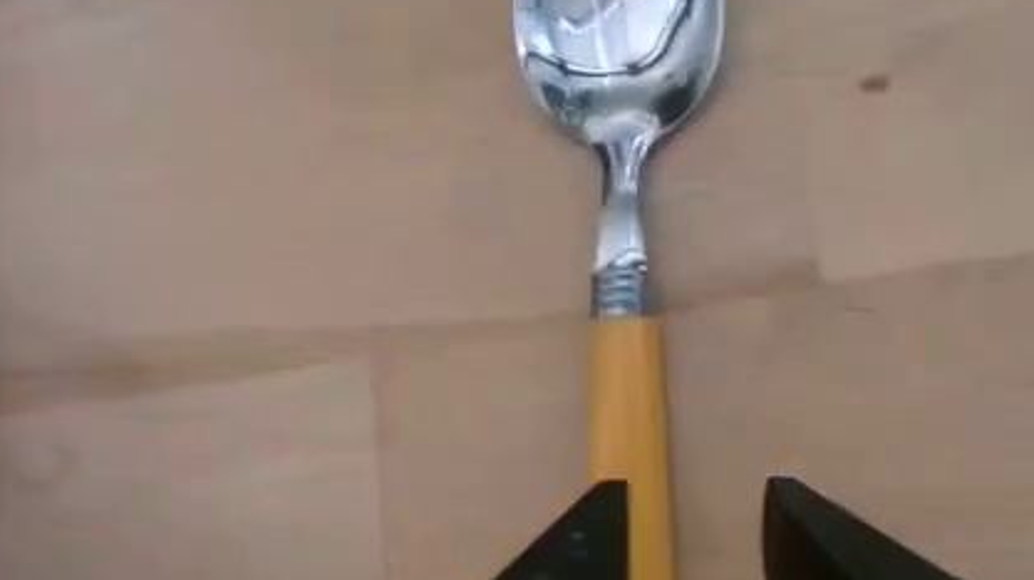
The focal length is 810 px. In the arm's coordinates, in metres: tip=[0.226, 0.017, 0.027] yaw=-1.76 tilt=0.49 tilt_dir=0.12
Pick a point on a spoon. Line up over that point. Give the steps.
Spoon: at (628, 400)
Spot straight below the gripper: (696, 517)
Gap right in the image ≈ -0.010 m
Gap up in the image ≈ 0.019 m
Image right, in the arm's axes = (cos(yaw), sin(yaw)) = (cos(-1.76), sin(-1.76)) = (-0.188, -0.982)
Image up, in the arm's axes = (-sin(yaw), cos(yaw)) = (0.982, -0.188)
Move = gap right × image right + gap up × image up = -0.010 × (-0.188, -0.982) + 0.019 × (0.982, -0.188) = (0.021, 0.006) m
New position = tip + move = (0.226, 0.017) + (0.021, 0.006) = (0.247, 0.023) m
Length of the move = √(0.021² + 0.006²) = 0.022 m
Lined up to begin with (within 0.02 m)? 0.022 ≥ 0.02, so no
